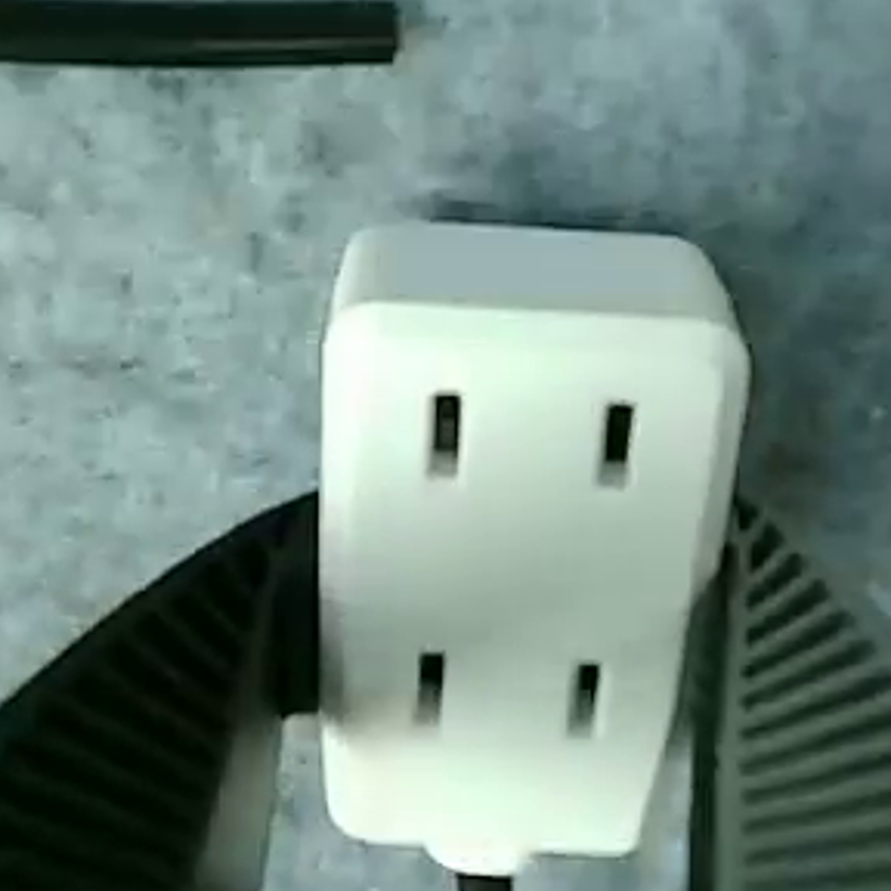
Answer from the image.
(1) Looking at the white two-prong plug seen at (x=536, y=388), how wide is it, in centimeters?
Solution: 3.1
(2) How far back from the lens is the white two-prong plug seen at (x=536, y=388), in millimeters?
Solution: 102
